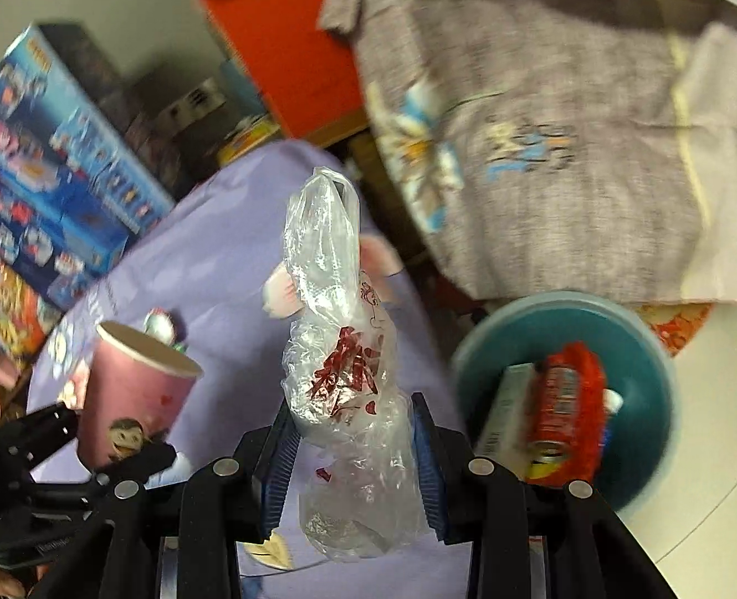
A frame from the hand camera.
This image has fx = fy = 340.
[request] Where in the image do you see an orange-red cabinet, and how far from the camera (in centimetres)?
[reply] (270, 44), 43.1 cm
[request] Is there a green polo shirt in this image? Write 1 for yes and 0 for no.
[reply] 0
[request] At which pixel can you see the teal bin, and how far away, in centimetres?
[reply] (635, 327), 25.2 cm
